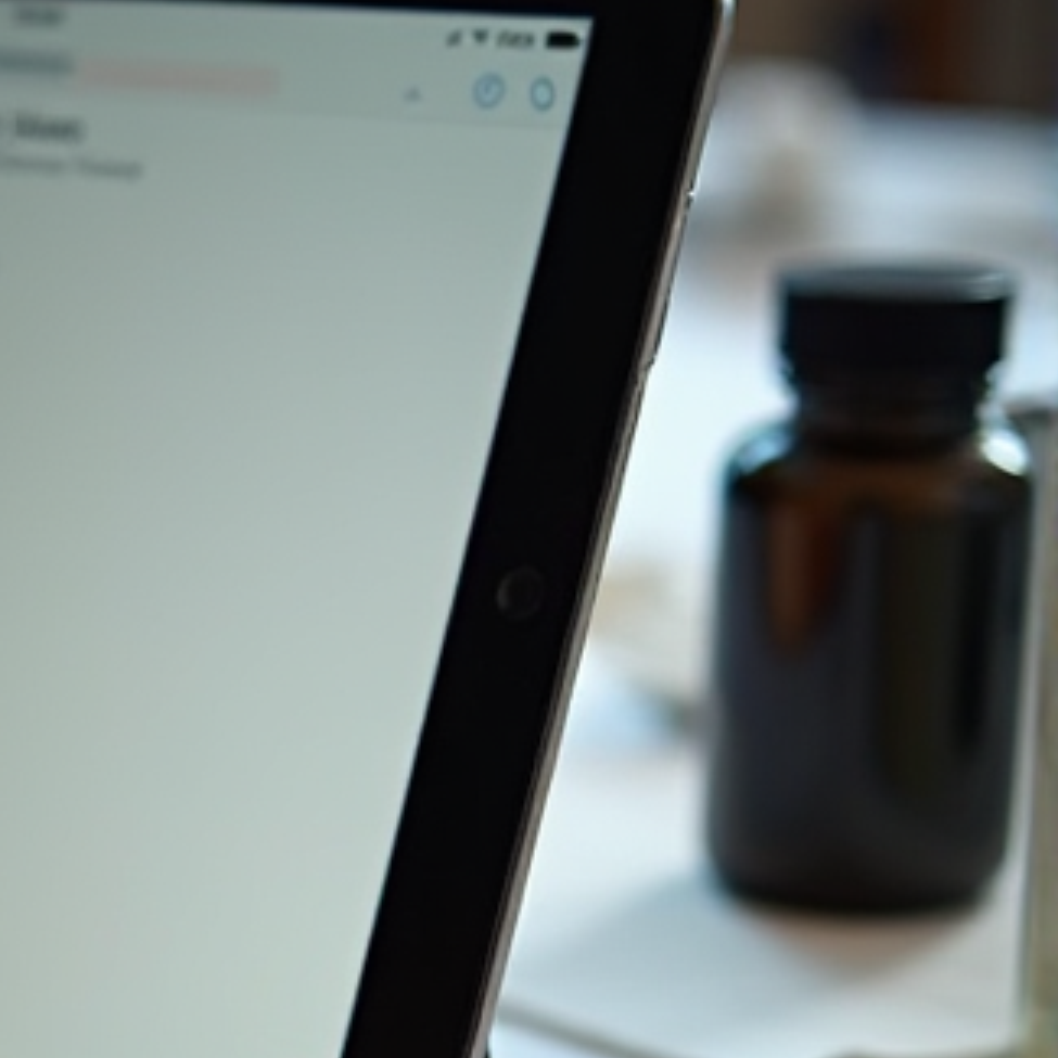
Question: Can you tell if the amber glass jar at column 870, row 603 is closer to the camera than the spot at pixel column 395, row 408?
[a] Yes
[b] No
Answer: [b] No

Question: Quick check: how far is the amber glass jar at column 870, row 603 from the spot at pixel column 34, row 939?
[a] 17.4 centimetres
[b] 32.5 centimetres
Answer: [a] 17.4 centimetres

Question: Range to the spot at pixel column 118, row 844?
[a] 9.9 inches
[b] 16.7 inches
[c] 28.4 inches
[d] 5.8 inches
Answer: [c] 28.4 inches

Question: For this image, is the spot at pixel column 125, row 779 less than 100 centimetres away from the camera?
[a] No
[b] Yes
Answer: [b] Yes

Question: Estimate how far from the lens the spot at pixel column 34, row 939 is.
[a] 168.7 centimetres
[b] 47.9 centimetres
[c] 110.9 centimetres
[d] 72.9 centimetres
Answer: [d] 72.9 centimetres

